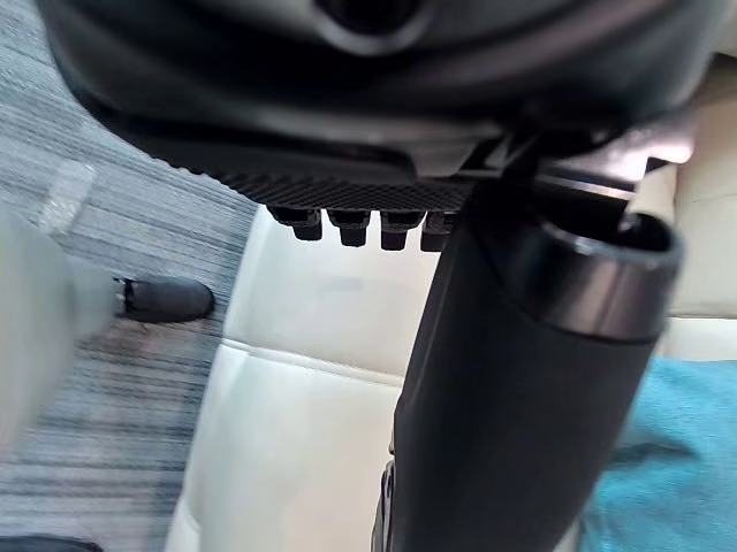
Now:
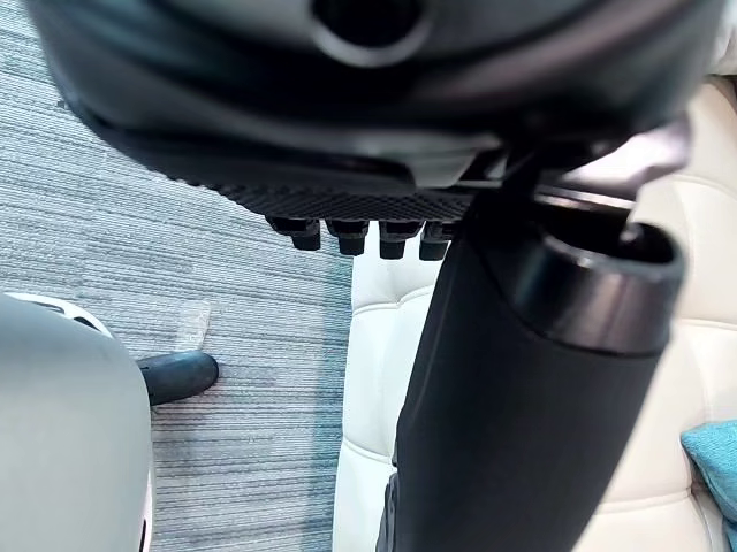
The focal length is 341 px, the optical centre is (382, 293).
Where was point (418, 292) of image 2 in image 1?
hidden
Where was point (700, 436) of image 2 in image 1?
hidden
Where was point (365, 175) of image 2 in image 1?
on the gripper
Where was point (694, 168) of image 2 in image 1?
hidden
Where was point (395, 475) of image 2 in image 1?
on the gripper
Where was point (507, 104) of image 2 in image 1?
on the gripper
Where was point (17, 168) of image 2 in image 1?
out of view
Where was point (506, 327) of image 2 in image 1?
on the gripper
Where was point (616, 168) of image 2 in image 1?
moved
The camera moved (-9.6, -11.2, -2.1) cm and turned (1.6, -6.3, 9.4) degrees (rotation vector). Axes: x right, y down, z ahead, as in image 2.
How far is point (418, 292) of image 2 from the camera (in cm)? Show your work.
Same point in image 1: hidden, so can't triangulate
Estimated depth ≈ 40.7 cm
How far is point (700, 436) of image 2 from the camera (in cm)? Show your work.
Same point in image 1: hidden, so can't triangulate
Estimated depth ≈ 35.8 cm
